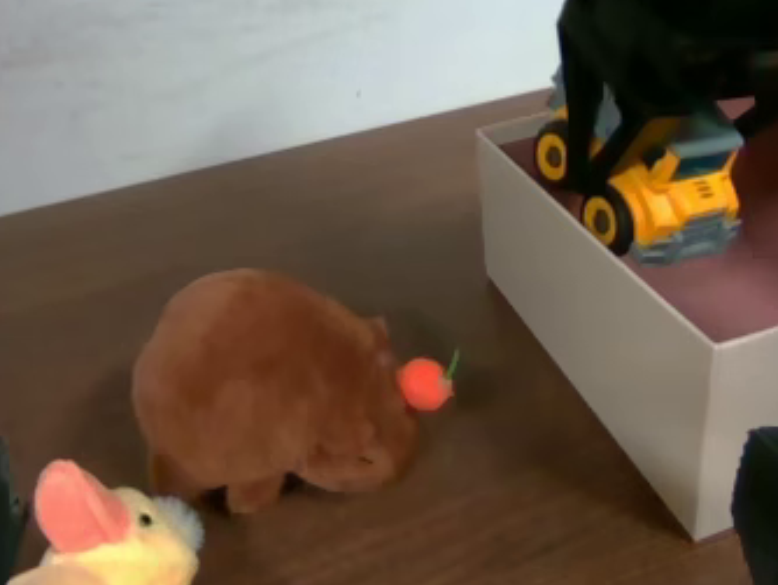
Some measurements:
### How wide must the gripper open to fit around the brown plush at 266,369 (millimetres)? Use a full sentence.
The brown plush at 266,369 is approximately 104 mm in width.

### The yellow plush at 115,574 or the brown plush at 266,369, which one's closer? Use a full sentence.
Depth-wise, of the brown plush at 266,369 and the yellow plush at 115,574, the nearer is the yellow plush.

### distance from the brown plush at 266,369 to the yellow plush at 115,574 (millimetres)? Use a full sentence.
The brown plush at 266,369 and the yellow plush at 115,574 are 83 mm apart.

